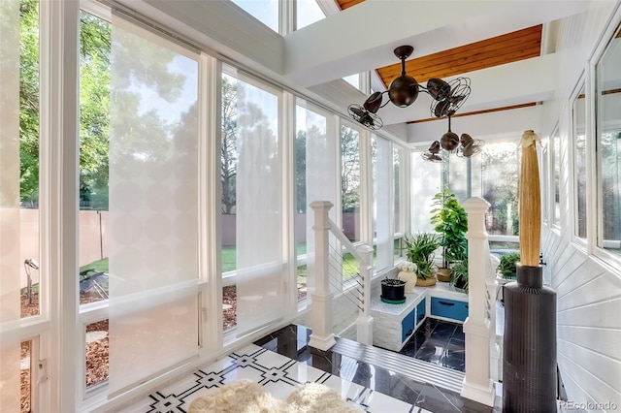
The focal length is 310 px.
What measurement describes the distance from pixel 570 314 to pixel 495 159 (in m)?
3.87

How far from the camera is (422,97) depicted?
12.0ft

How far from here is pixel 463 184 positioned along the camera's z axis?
5.61 m

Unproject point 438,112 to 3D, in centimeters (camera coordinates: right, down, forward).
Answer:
(99, -72, 236)

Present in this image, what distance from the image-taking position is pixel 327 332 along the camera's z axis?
7.99 feet

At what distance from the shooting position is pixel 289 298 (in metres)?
2.92

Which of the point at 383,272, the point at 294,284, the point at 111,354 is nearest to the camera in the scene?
the point at 111,354

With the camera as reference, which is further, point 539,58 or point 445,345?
point 445,345

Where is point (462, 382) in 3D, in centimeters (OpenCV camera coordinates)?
(94, 109, 189)

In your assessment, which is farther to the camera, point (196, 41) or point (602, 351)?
point (196, 41)

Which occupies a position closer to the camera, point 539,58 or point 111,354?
point 111,354

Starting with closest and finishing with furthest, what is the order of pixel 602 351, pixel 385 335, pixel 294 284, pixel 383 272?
pixel 602 351 < pixel 294 284 < pixel 385 335 < pixel 383 272

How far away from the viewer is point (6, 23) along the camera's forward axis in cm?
131

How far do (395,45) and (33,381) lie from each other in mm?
2807

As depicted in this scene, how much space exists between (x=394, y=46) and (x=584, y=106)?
1241 mm

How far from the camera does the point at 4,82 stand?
1.30 metres

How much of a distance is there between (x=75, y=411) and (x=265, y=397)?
0.95 m

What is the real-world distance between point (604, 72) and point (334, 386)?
7.38 ft

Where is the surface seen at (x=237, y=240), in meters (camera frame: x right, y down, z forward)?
(-0.58, 0.27, 2.42)

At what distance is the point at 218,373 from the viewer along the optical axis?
2.04 m

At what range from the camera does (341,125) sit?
3.83m

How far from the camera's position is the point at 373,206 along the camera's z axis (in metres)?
4.42

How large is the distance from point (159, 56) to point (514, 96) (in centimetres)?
331
